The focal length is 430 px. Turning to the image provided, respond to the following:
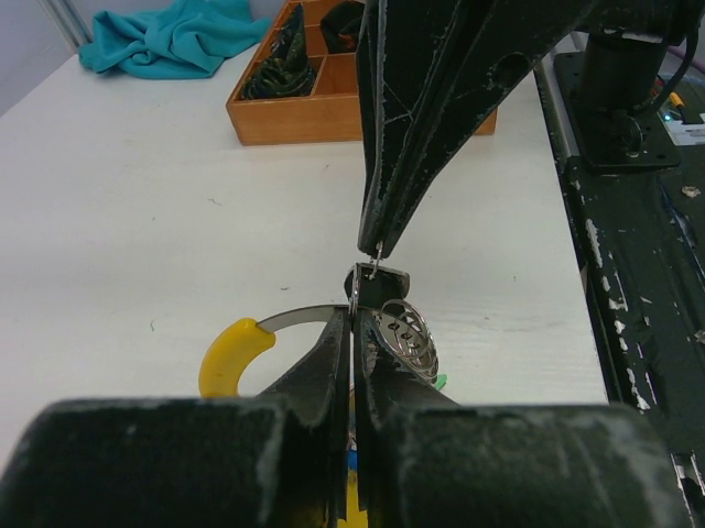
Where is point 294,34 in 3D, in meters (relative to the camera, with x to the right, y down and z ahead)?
(-0.063, -0.225, 0.419)

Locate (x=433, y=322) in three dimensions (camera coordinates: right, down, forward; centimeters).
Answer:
(5.0, 4.0, 28.8)

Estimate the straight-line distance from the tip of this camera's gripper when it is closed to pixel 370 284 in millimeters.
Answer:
13

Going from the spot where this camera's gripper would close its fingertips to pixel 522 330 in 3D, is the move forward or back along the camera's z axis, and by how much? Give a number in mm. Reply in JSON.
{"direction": "forward", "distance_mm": 127}

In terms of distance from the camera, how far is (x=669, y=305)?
0.887 ft

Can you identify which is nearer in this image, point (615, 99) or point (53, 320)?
point (53, 320)

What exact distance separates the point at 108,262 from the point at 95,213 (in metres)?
0.079

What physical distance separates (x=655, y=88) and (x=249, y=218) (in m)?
0.406

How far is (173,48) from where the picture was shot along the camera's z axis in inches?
22.20

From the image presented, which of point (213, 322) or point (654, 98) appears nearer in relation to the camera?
point (213, 322)

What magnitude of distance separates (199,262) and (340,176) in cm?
14.7

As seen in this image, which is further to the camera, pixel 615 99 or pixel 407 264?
pixel 615 99

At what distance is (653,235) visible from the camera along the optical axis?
1.003 feet

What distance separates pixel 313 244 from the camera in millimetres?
350

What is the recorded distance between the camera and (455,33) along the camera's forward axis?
0.098 meters

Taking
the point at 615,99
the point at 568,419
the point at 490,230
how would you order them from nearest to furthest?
the point at 568,419
the point at 490,230
the point at 615,99

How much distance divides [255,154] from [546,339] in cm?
32.6

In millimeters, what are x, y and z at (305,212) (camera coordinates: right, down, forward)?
(-47, -44, 375)

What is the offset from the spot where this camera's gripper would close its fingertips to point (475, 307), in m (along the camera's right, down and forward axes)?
(0.081, 0.011, 0.142)

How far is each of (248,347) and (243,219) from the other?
0.793 feet

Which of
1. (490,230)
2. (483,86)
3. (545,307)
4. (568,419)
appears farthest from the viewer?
(490,230)

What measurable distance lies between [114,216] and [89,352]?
0.153m

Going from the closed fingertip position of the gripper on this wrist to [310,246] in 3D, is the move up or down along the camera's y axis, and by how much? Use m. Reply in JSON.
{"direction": "up", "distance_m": 0.032}

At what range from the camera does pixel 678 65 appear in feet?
1.409

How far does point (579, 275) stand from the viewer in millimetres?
298

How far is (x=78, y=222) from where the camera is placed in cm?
41.1

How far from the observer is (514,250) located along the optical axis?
12.53 inches
